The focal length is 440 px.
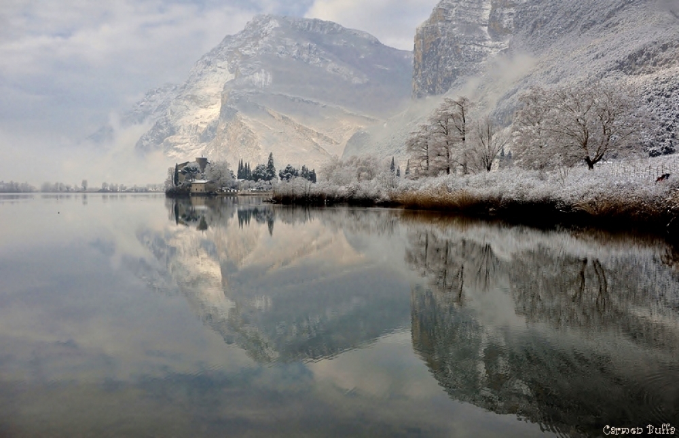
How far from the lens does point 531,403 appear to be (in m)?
4.10

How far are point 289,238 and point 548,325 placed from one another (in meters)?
12.4

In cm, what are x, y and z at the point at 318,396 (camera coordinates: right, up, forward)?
(-20, -169, 421)

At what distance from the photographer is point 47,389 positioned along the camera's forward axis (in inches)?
173

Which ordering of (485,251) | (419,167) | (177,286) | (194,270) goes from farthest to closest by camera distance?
(419,167), (485,251), (194,270), (177,286)

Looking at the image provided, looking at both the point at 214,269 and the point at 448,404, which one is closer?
the point at 448,404

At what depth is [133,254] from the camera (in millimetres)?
13773

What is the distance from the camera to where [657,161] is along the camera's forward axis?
27.4m

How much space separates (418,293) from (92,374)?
5.44 meters

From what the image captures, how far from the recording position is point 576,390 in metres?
4.31

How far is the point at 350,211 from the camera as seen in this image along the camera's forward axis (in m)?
35.5

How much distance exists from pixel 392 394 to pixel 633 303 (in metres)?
5.37

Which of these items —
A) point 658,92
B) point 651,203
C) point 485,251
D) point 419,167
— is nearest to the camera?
point 485,251

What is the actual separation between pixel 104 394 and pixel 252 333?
83.8 inches

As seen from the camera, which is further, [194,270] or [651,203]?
[651,203]

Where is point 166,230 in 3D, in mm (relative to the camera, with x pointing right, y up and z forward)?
(-8415, -576, 21469)

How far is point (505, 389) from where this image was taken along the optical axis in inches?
172

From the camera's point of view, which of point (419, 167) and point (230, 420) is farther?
point (419, 167)

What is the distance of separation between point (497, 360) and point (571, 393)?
36.3 inches

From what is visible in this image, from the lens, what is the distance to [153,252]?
14.3 meters

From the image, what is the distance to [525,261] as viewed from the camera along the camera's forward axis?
1130 cm

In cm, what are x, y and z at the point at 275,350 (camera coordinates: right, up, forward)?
(-79, -163, 546)

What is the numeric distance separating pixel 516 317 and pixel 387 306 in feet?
6.59
